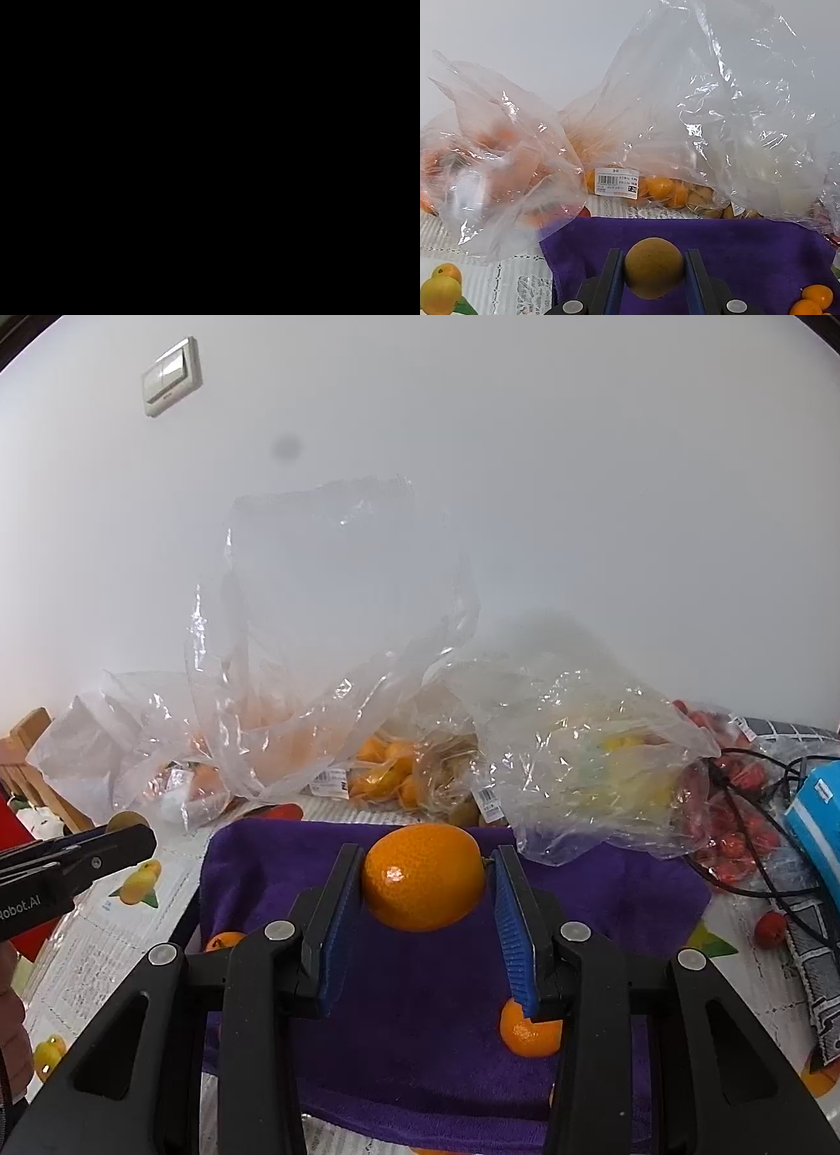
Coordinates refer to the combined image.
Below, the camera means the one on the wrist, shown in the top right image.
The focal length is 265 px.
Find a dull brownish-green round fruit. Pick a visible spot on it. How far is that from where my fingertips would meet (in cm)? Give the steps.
Where the fingertips would meet: at (652, 258), depth ≈ 13.1 cm
Dull brownish-green round fruit: at (655, 268), depth ≈ 10.4 cm
Ahead = object depth - fingertip depth = 10.4 - 13.1 = -2.7 cm
Right of the fingertips ≈ 0.1 cm
Down from the fingertips ≈ -0.3 cm
Straight-line distance = √(ahead² + right² + down²) = √((-2.7)² + 0.1² + (-0.3)²) = 2.7 cm
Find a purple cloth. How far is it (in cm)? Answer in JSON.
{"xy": [744, 253], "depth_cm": 31.3}
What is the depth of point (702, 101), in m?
0.152
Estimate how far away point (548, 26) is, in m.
0.276
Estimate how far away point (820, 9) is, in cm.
28.9
